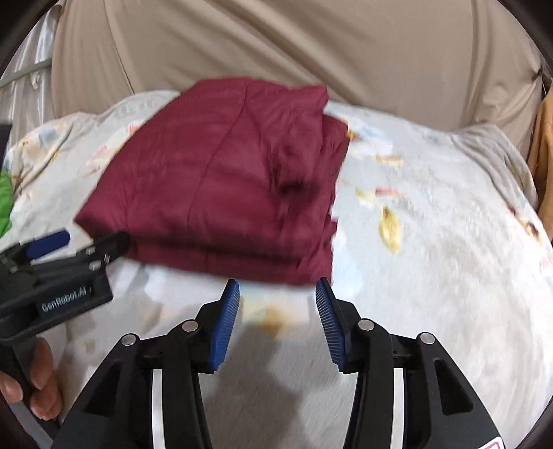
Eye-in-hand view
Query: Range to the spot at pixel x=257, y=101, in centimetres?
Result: 19.1 cm
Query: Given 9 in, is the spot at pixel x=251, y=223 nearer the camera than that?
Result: yes
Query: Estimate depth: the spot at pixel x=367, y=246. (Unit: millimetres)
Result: 186 mm
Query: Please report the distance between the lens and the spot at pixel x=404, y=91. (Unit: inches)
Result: 14.9 in
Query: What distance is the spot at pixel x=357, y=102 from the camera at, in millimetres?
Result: 438 mm
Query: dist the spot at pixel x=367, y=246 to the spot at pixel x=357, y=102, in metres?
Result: 0.432 m
